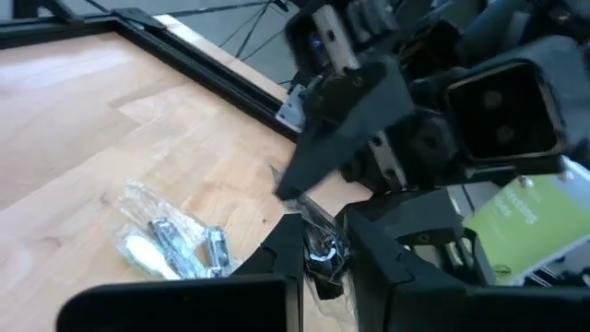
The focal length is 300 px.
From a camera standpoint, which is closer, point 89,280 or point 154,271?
point 89,280

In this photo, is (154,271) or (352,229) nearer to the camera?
(352,229)

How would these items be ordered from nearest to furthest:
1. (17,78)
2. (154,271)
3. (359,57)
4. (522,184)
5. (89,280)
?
1. (359,57)
2. (89,280)
3. (154,271)
4. (17,78)
5. (522,184)

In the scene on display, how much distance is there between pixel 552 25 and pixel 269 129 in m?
0.37

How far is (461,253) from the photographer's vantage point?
155 millimetres

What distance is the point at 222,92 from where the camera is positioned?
1.534ft

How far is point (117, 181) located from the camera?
0.27m

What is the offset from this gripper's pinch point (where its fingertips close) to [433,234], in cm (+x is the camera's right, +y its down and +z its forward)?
(5.7, 1.3, 3.7)

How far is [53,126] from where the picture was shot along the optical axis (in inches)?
10.95

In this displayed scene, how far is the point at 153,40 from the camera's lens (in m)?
0.46

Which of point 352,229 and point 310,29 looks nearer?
point 352,229

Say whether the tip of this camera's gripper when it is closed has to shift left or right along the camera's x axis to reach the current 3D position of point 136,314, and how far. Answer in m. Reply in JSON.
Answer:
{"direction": "left", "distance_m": 0.030}

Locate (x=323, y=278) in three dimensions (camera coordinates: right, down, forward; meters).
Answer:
(0.008, 0.032, 0.088)

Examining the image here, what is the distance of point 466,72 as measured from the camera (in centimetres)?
14.3

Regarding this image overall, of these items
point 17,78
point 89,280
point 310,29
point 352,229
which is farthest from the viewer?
point 17,78

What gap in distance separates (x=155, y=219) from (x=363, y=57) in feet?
0.72

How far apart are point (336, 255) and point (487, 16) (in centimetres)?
17.9

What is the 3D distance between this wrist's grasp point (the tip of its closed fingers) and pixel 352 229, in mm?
23

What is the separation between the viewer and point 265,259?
0.226 feet

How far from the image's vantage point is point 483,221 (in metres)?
0.42

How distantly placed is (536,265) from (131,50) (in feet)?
2.10

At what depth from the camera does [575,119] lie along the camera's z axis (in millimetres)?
128

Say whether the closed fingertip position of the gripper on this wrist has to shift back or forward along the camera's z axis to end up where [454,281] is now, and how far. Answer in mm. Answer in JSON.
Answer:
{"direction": "back", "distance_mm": 52}

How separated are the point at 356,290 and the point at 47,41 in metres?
0.46

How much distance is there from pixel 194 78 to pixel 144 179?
0.23m

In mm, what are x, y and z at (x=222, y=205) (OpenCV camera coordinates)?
(-79, 38, 316)

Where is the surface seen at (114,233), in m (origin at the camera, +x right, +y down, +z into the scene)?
(-0.146, 0.052, 0.237)
